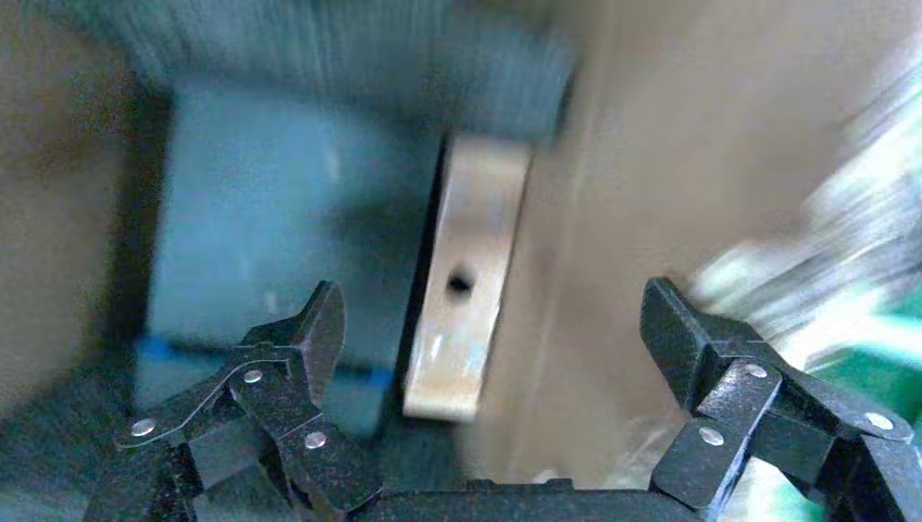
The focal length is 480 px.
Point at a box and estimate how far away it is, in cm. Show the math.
Pixel: (461, 338)
Endpoints: (428, 273), (502, 287)
Span in the image = √((502 - 428)² + (287 - 273)²) = 75 px
Physical span ≈ 5.0 cm
Depth = focal length × physical span / span in the image = 480 × 5.0 / 75 = 32.0 cm
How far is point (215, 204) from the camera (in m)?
0.285
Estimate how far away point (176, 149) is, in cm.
27.5
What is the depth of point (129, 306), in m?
0.288
